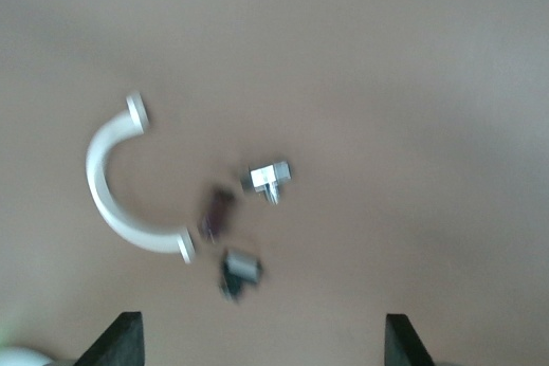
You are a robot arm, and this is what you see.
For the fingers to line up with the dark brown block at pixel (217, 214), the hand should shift 76 millimetres to the left.
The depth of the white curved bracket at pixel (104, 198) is 492 millimetres.
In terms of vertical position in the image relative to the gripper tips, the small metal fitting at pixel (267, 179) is further up.
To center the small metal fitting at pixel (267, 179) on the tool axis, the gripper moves 16 millimetres to the left and 37 millimetres up.
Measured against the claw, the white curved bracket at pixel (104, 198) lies left.
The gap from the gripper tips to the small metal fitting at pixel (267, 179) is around 312 millimetres.
